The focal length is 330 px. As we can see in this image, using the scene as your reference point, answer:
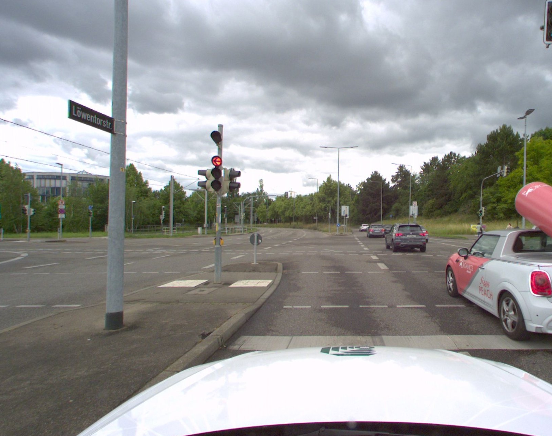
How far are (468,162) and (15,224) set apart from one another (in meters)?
68.9

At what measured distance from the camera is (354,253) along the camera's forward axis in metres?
15.8

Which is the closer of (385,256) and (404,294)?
(404,294)

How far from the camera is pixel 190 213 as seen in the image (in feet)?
252

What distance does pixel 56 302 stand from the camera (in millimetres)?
7477

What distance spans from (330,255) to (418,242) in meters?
4.46

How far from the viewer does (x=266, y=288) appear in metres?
7.76

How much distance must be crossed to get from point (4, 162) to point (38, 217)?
55.8ft

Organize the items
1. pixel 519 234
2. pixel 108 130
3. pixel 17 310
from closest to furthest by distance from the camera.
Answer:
pixel 519 234 → pixel 108 130 → pixel 17 310

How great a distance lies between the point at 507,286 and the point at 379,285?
3841mm

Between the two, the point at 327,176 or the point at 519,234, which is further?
the point at 327,176

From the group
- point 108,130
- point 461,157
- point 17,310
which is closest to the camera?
point 108,130

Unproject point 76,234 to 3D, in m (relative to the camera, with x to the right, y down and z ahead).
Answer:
(-25.14, 2.19, 49.70)

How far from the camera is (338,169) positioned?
42144 millimetres

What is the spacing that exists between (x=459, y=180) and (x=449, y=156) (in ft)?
35.8

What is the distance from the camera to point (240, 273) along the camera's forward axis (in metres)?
10.1

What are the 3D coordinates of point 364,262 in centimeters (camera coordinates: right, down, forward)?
(344, 166, 1214)

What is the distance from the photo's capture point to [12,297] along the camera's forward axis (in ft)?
27.3

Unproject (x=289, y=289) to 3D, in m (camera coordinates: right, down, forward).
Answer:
(0.39, 1.61, 7.68)

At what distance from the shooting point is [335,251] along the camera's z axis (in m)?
17.3

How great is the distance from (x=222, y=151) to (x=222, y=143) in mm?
216

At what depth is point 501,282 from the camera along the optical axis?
3973mm

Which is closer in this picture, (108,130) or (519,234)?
(519,234)
